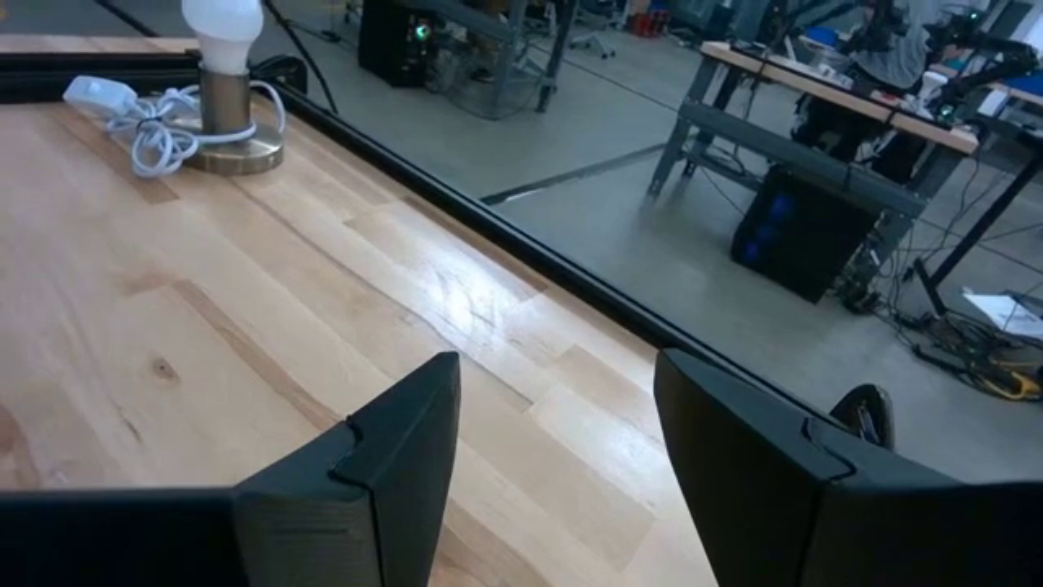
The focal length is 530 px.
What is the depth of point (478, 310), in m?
0.402
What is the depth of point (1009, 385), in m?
2.283
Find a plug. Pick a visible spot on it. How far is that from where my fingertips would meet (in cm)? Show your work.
Where the fingertips would meet: pixel (571, 381), depth ≈ 10.9 cm
Plug: pixel (100, 97), depth ≈ 44.5 cm
Ahead = object depth − fingertip depth = 44.5 − 10.9 = 33.6 cm
Right of the fingertips ≈ -36.5 cm
Down from the fingertips ≈ -18.2 cm
Straight-line distance = √(ahead² + right² + down²) = √(33.6² + (-36.5)² + (-18.2)²) = 52.8 cm
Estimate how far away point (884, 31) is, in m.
2.106
